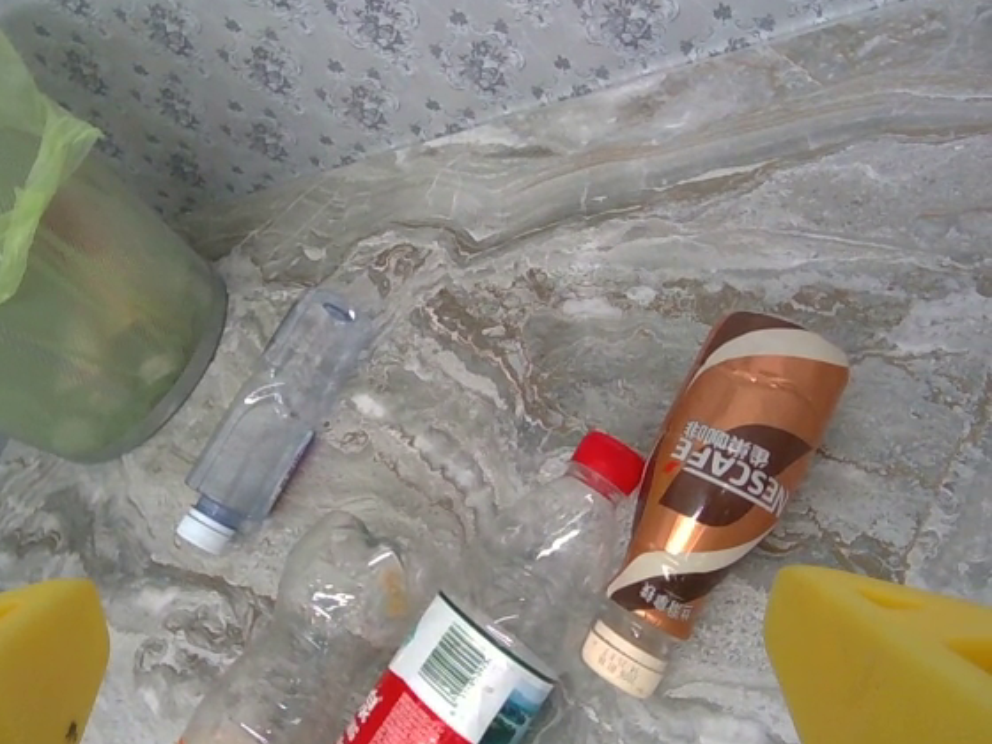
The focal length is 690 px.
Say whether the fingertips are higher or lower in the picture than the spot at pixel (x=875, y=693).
The fingertips are higher in the picture.
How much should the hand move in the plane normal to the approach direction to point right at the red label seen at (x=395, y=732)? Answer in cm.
To center the red label seen at (x=395, y=732) on the tool axis, the gripper moves 1.3 centimetres to the left and 18.7 centimetres down.
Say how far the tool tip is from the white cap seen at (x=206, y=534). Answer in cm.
36.5 centimetres away.
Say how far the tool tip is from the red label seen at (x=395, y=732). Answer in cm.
21.9 centimetres away.
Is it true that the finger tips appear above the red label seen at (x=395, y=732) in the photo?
Yes.
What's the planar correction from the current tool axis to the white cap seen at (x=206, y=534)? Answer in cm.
The gripper should go 13.5 centimetres to the left and 21.3 centimetres down.
